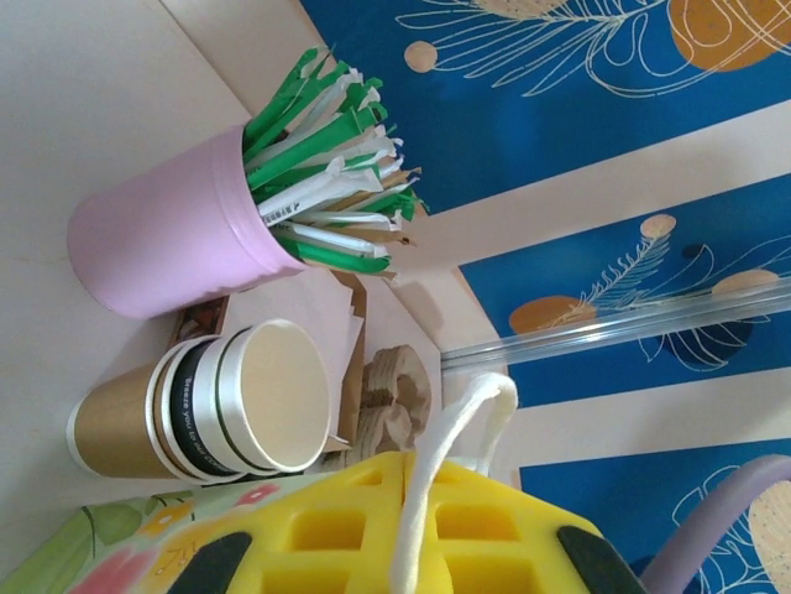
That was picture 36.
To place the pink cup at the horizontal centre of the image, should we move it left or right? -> Right.
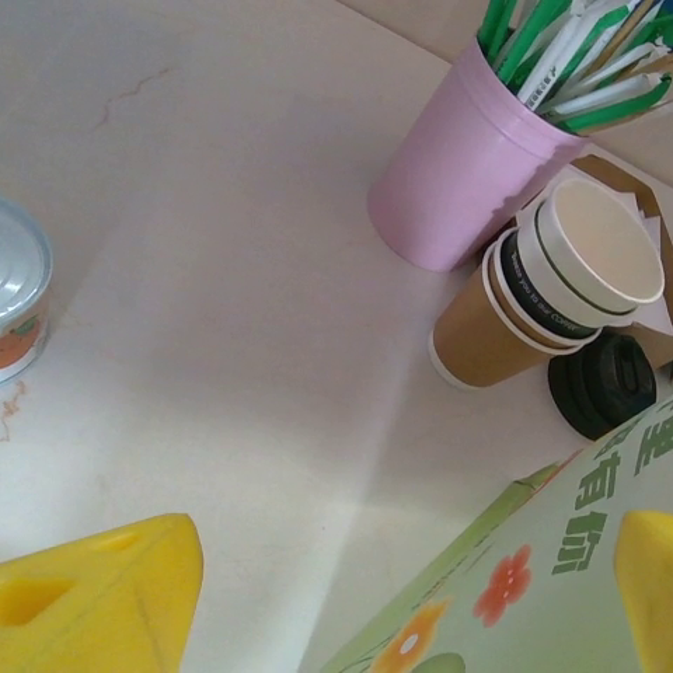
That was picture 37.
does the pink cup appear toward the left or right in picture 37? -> Right.
